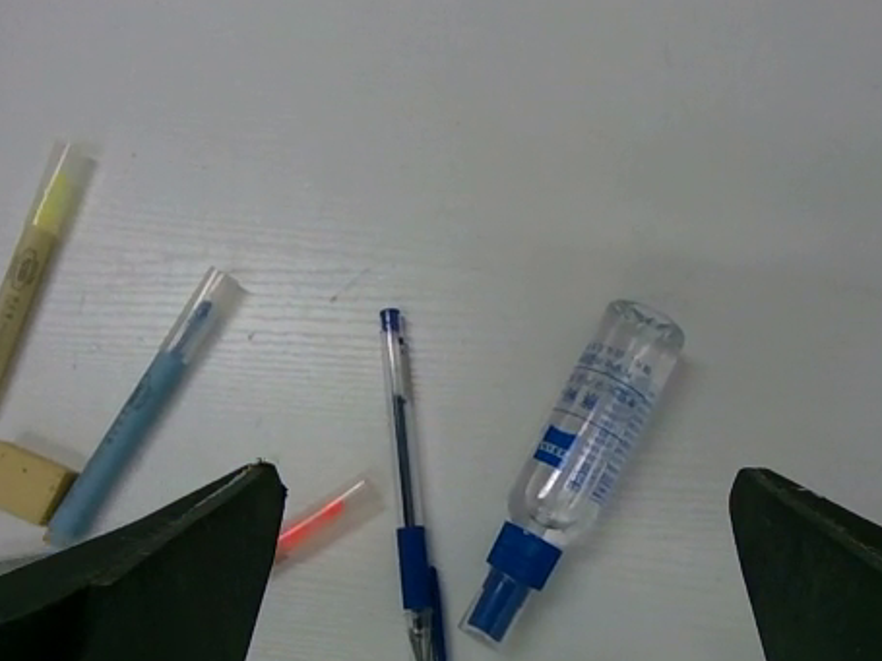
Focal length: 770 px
The maximum extent of the round bottle is roughly 128 mm.
Taking depth into account, the round bottle at pixel column 590, row 435 and the blue pen at pixel column 406, row 506 are 73 mm apart.
